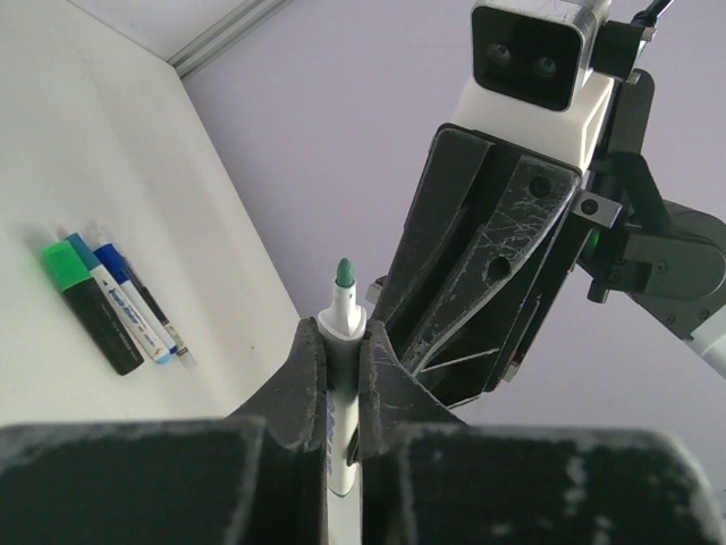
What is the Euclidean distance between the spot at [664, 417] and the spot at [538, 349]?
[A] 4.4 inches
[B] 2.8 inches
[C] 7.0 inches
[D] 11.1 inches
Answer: C
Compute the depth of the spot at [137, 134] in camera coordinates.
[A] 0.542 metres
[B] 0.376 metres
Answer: A
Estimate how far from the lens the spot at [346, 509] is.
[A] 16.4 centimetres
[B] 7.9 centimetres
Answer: B
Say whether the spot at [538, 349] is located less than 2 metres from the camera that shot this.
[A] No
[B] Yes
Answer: B
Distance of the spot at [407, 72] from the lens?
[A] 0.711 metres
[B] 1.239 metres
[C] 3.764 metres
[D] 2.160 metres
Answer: A
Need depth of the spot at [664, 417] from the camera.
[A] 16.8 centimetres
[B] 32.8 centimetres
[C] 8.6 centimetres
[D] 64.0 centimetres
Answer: D
